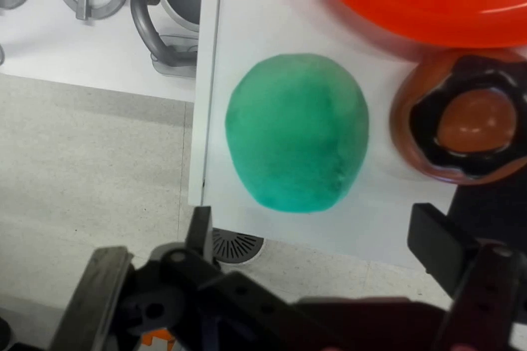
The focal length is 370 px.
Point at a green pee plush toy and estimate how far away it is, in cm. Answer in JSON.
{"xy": [297, 118], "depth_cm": 14.0}
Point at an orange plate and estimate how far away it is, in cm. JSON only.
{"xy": [445, 23], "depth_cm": 15.2}
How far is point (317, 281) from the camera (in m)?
1.131
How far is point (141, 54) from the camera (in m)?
0.584
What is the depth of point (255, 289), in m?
0.091
